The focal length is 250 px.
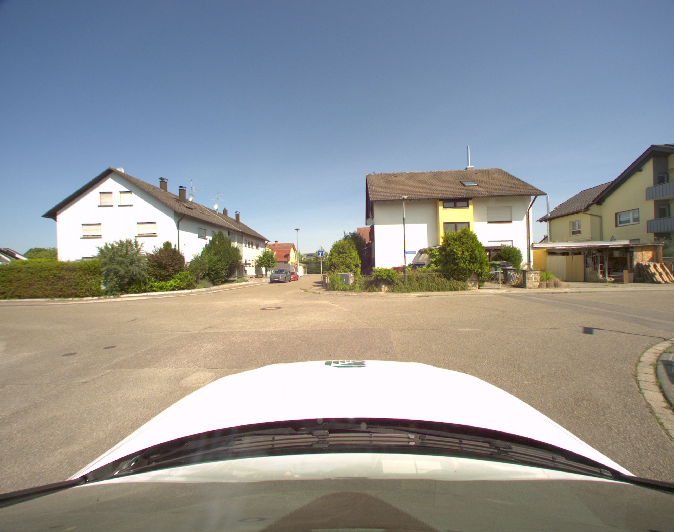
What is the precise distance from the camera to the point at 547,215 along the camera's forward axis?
3267 centimetres

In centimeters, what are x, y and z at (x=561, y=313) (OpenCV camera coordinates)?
(620, 136, 713)

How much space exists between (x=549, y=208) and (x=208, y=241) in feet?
133

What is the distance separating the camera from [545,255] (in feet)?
67.4

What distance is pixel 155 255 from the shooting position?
18.0 meters

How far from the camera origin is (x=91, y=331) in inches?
262

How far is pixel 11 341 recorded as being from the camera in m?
5.98

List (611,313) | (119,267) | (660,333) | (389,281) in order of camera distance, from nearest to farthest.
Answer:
1. (660,333)
2. (611,313)
3. (389,281)
4. (119,267)

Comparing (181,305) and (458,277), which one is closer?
(181,305)

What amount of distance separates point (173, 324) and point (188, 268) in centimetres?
1432

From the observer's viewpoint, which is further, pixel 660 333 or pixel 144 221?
pixel 144 221

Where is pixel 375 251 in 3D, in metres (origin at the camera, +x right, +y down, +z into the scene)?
(2.86, -1.09, 21.26)

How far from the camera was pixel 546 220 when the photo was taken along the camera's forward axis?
32007 millimetres

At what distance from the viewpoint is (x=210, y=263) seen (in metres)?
22.4

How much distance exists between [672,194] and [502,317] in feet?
86.8

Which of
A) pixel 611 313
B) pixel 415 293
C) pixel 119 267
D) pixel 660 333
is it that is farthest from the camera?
pixel 119 267

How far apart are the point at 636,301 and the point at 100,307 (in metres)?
21.1

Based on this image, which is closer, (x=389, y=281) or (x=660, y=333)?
(x=660, y=333)

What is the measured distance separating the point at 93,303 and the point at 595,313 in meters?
21.3

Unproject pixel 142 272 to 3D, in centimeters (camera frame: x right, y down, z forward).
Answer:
(-1309, 54, 1655)

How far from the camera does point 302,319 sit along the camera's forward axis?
726cm

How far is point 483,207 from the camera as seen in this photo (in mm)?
20677

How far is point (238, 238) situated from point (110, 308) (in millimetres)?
24329
